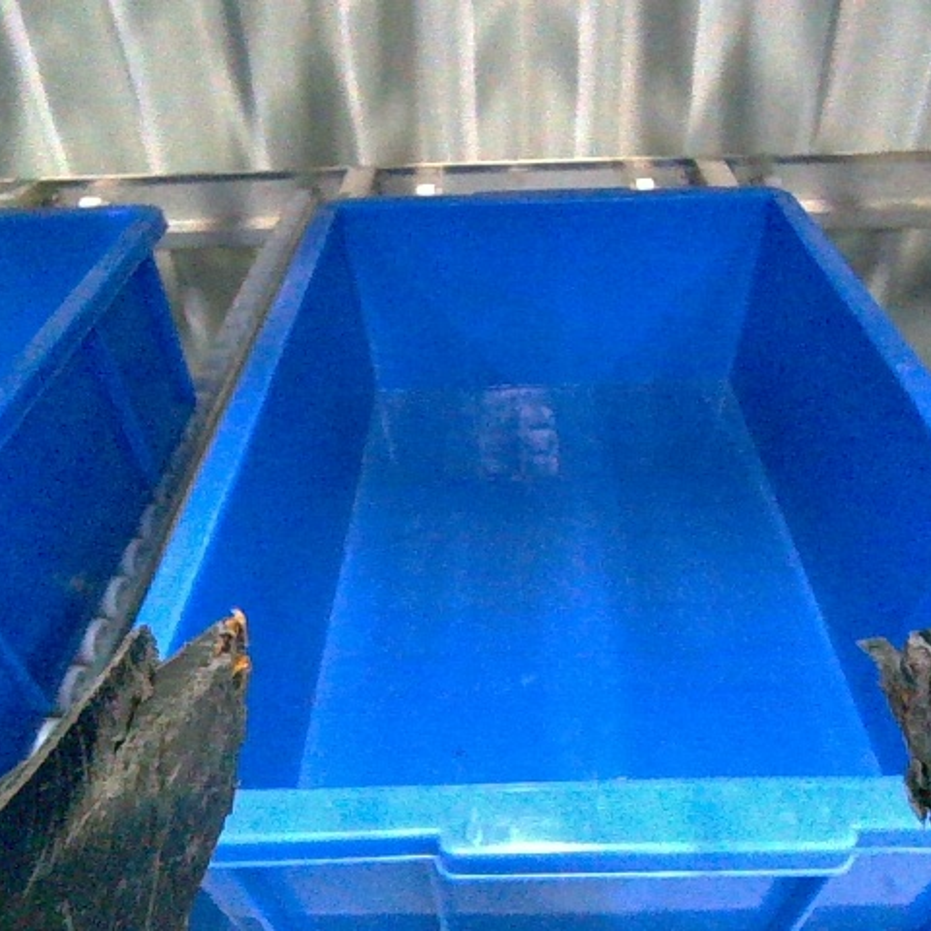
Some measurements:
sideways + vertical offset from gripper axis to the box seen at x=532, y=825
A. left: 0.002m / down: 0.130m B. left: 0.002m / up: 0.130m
A.
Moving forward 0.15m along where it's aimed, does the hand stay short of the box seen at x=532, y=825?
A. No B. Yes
A.
